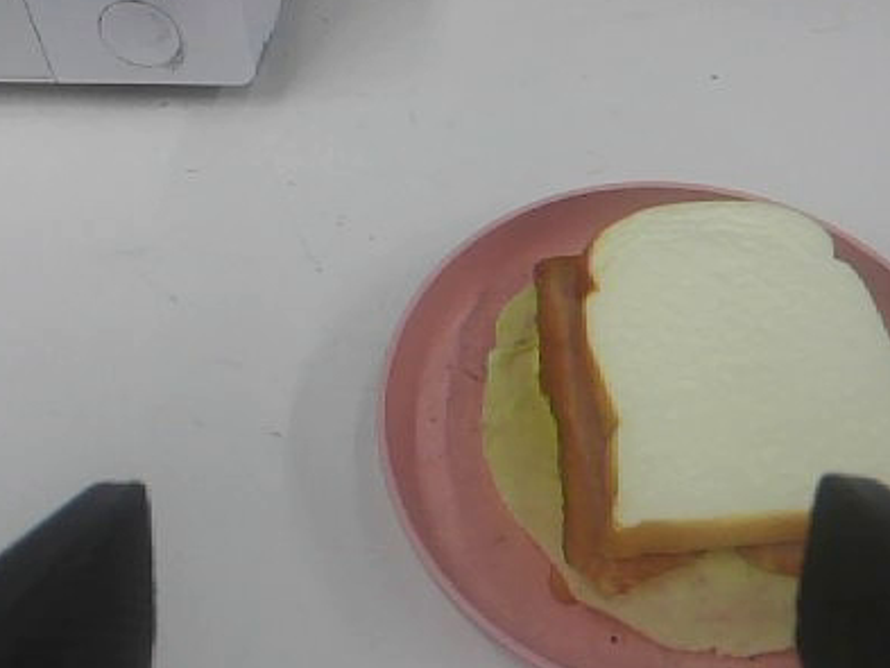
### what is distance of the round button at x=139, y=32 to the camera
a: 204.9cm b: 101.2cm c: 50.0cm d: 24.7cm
c

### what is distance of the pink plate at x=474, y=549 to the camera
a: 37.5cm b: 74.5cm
a

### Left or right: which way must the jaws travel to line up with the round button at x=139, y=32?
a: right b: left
b

